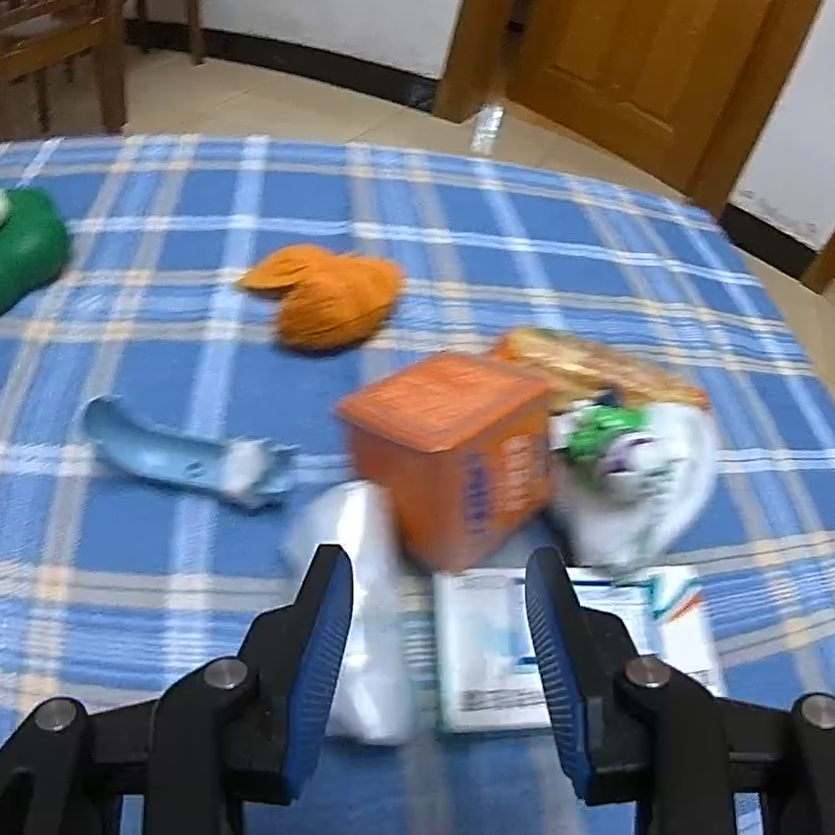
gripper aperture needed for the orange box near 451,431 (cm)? 5.4 cm.
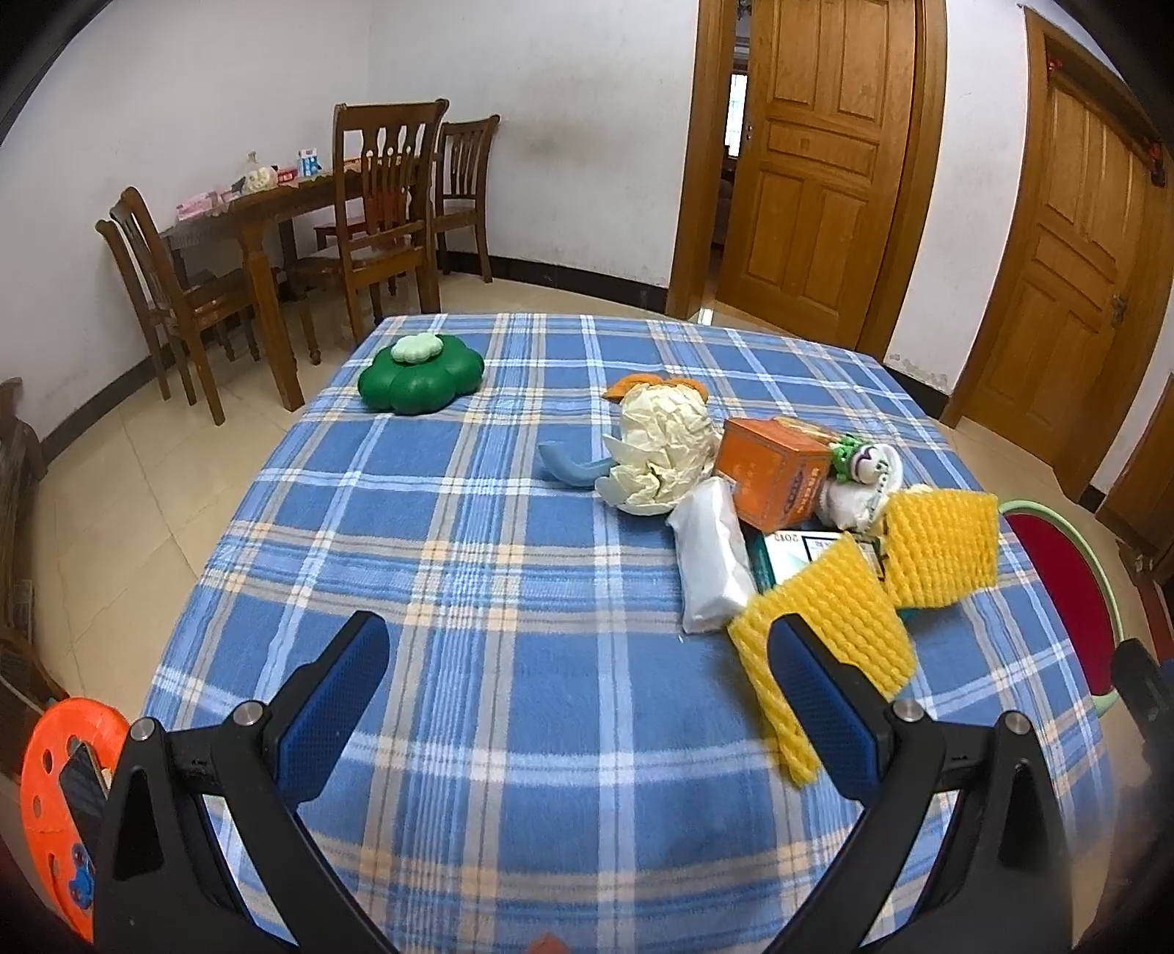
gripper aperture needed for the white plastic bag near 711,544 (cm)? 3.1 cm.
